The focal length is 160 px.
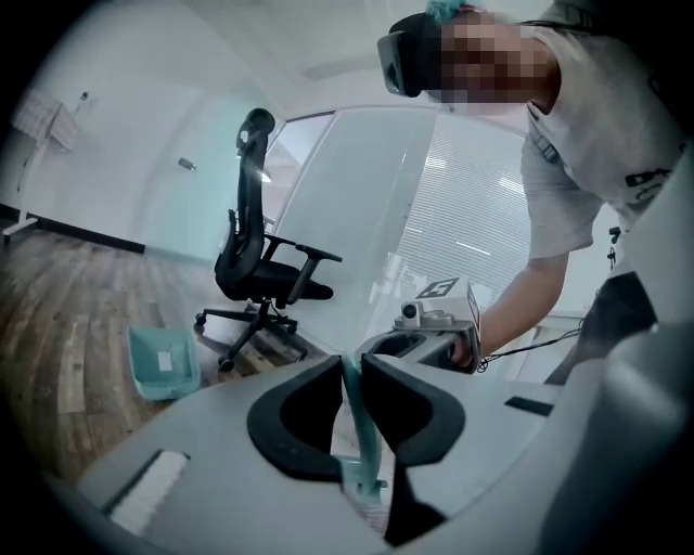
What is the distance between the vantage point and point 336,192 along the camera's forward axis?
129.5cm

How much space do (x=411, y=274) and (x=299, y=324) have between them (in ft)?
2.985

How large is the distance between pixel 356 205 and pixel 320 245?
16.67 inches

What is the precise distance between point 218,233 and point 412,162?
2.257 meters

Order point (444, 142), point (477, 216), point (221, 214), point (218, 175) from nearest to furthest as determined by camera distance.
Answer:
point (477, 216) → point (444, 142) → point (218, 175) → point (221, 214)

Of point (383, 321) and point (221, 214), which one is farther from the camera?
point (221, 214)

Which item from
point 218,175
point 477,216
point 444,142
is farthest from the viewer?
point 218,175

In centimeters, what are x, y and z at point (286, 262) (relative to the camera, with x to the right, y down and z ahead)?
(-53.5, -11.4, 134.8)

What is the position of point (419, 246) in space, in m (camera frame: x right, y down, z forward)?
(0.464, -0.197, 1.028)

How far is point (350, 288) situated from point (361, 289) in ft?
0.258

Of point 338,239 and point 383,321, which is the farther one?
point 338,239

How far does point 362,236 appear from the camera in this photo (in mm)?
1165

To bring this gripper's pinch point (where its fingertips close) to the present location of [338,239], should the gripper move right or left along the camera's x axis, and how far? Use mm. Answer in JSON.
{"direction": "left", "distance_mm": 87}

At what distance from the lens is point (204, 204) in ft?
4.639

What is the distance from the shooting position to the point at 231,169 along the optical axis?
1524mm

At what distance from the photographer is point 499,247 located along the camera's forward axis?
0.852 metres

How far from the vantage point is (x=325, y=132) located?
1.474 metres

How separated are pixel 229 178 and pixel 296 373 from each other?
2402 mm

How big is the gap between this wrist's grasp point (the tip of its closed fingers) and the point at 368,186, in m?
1.349

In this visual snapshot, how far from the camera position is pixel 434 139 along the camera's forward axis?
108.4cm

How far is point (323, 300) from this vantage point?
1195mm

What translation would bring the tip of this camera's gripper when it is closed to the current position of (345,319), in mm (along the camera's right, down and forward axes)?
(-35, 249, 1010)

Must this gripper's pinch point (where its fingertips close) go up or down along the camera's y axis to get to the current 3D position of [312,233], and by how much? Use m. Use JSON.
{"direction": "up", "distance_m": 0.405}

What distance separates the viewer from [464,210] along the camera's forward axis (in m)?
0.957

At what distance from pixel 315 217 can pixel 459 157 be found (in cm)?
130.7

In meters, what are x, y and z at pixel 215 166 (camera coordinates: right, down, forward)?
(-1.529, -1.257, 1.342)

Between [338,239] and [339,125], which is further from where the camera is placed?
[339,125]
